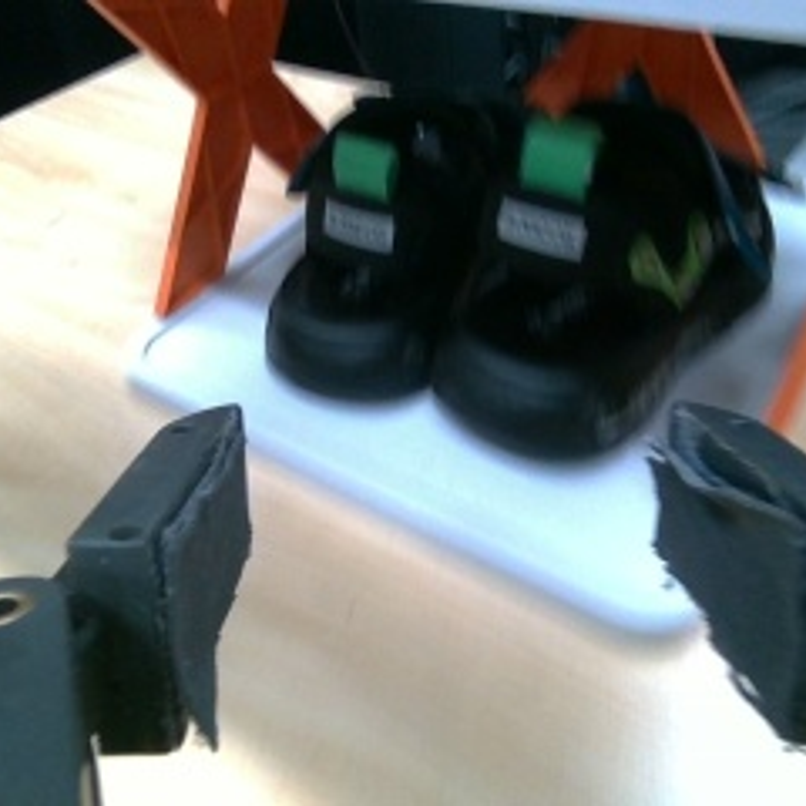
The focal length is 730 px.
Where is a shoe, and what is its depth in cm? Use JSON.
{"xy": [626, 263], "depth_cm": 21.0}
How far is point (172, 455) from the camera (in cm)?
8.4
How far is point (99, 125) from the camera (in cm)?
49.5
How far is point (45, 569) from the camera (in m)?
0.242
